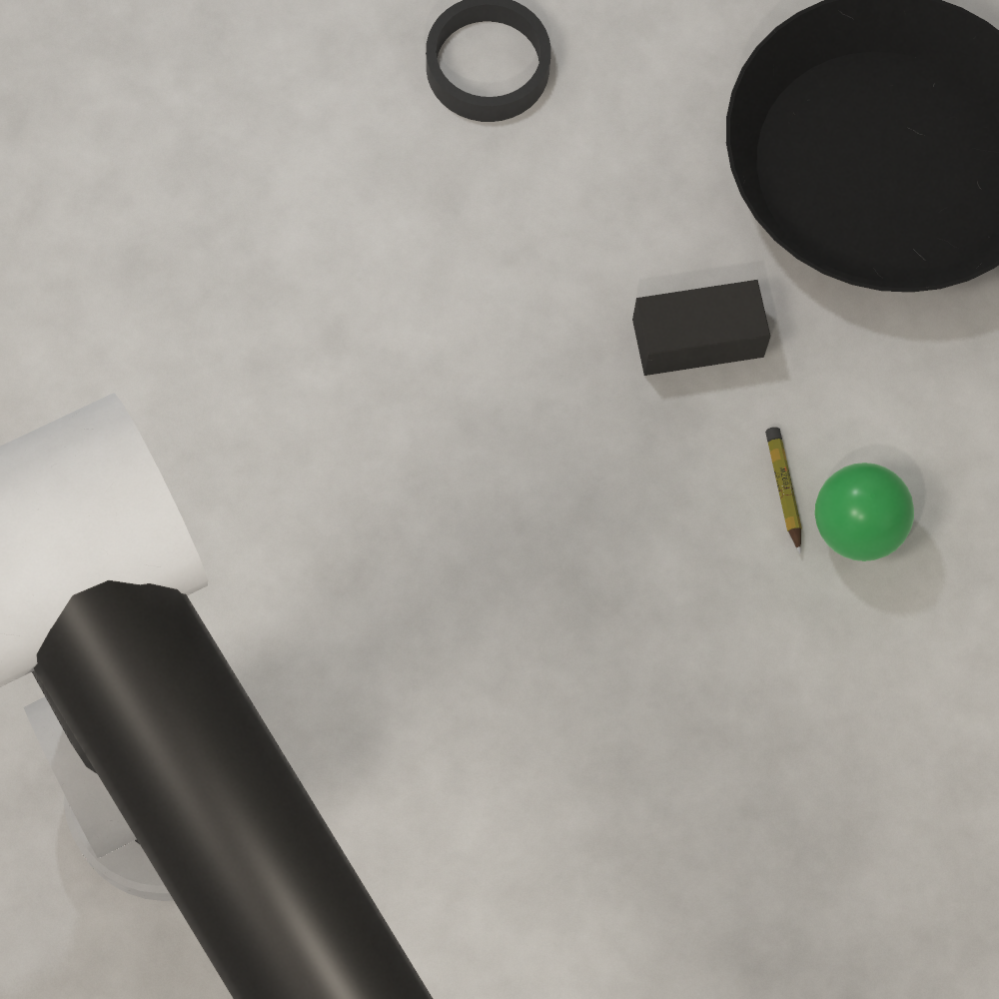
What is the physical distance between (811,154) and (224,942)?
2.935 ft

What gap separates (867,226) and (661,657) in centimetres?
35.7

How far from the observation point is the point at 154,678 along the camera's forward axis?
45.09 inches

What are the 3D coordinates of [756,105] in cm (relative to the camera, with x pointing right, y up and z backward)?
(18.6, 28.6, -182.9)

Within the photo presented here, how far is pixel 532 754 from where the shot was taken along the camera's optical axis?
1682 mm

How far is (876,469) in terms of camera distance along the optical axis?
1.694m

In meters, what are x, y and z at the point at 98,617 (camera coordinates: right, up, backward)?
(-0.182, -0.054, -1.146)

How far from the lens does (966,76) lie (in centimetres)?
185.3

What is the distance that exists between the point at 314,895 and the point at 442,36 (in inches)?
34.49

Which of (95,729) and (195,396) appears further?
(195,396)

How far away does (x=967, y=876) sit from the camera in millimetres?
1661

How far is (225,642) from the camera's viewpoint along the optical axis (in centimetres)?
170.3

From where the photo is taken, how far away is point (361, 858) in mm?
1656

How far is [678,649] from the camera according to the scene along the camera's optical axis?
5.606ft

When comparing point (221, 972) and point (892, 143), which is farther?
point (892, 143)

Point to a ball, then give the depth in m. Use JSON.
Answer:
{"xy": [864, 511], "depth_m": 1.677}

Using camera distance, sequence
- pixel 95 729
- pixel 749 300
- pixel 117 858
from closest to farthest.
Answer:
pixel 95 729, pixel 117 858, pixel 749 300

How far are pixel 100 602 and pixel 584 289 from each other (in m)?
0.721
